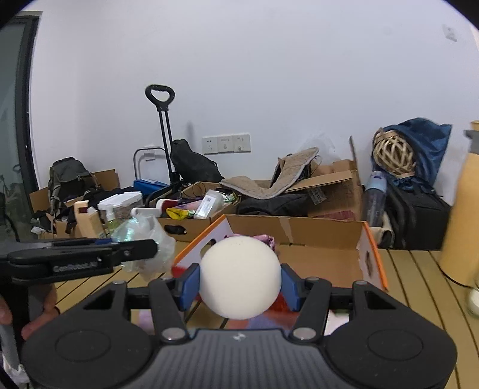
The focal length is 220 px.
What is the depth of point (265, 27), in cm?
77.6
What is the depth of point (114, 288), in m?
0.079
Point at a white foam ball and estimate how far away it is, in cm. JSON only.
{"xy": [240, 270], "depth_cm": 12.5}
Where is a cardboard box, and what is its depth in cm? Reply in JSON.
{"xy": [107, 179], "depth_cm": 138.4}
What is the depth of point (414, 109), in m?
0.688
